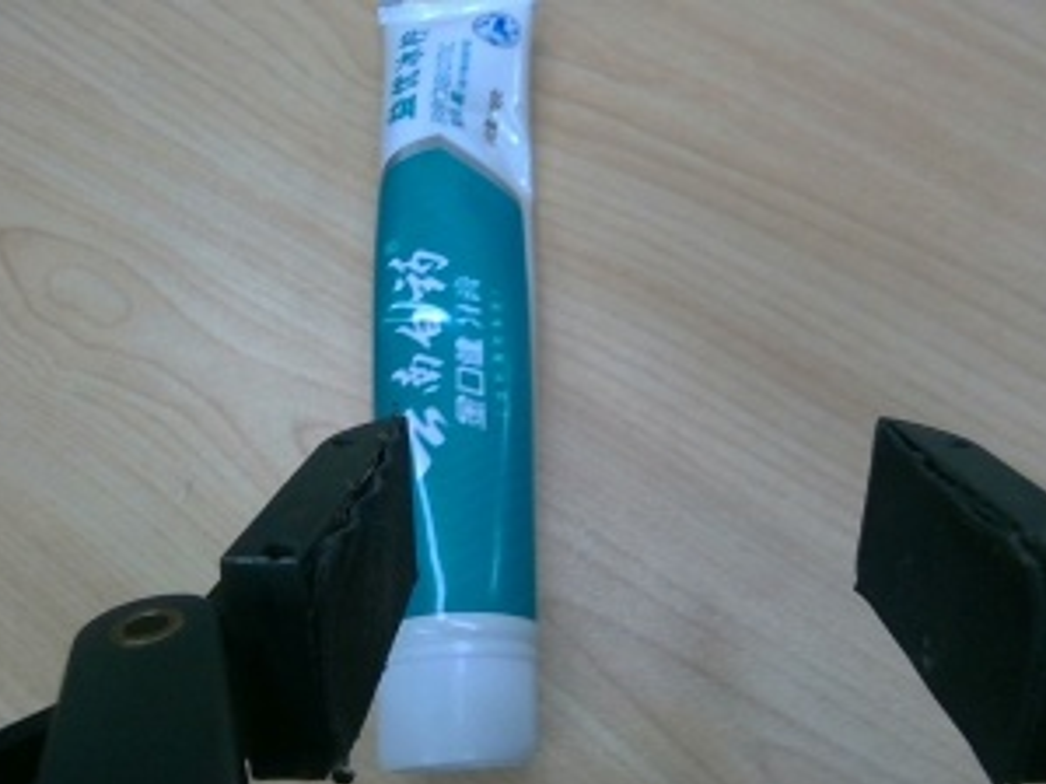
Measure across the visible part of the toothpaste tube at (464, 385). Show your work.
Physical size ≈ 3.2 cm
Endpoints: (376, 386), (533, 385)
Size in pixels = √((533 - 376)² + (386 - 385)²) = 157 px
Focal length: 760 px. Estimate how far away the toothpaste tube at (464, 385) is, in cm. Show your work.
Depth = focal length · physical size / size in pixels = 760 · 3.2 / 157 = 15.5 cm
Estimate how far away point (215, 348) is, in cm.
17.8
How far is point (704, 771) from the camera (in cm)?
14.5
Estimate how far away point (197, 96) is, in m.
0.209
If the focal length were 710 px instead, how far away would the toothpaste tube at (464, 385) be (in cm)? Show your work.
Depth = focal length · physical size / size in pixels = 710 · 3.2 / 157 = 14.5 cm
